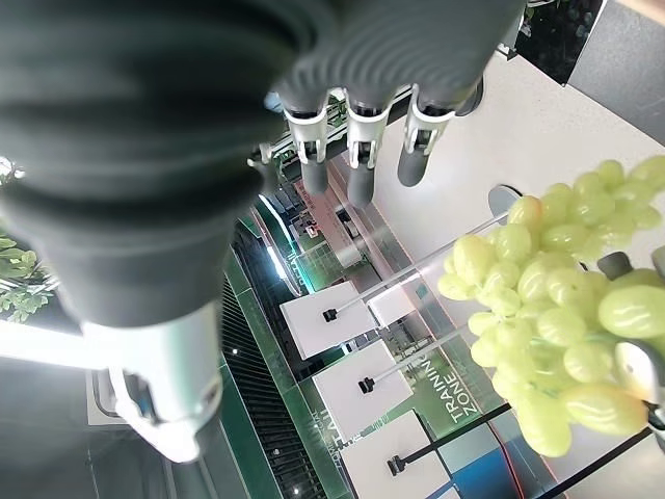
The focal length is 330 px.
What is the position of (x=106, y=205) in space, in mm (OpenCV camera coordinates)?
(-33, -10, 53)

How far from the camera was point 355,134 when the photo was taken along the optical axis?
141mm

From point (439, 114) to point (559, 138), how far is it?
1259mm

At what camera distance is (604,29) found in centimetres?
37.8

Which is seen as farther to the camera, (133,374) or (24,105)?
(133,374)

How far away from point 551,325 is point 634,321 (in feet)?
0.10

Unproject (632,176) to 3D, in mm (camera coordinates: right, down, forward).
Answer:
(168, -48, 176)

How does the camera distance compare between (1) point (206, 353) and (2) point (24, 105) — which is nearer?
(2) point (24, 105)

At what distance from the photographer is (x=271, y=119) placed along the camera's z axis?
6.1cm

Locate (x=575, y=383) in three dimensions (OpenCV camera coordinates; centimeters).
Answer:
(11.1, 5.0, 14.3)

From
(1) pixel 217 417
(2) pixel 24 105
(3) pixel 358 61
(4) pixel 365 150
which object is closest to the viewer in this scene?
(2) pixel 24 105

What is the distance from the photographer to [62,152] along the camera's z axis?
1.85 inches

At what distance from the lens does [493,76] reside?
46.98 inches

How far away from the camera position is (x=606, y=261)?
16.1cm

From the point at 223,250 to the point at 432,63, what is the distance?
6.1cm

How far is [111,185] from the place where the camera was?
51 mm

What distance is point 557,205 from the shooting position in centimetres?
18.7

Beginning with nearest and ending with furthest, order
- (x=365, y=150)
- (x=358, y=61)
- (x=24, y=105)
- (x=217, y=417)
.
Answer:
(x=24, y=105) → (x=358, y=61) → (x=217, y=417) → (x=365, y=150)

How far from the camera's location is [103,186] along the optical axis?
51mm

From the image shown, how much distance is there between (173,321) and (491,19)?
91mm

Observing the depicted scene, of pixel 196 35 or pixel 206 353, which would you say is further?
pixel 206 353

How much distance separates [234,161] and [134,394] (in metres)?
0.07

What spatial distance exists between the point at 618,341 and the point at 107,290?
0.17 meters
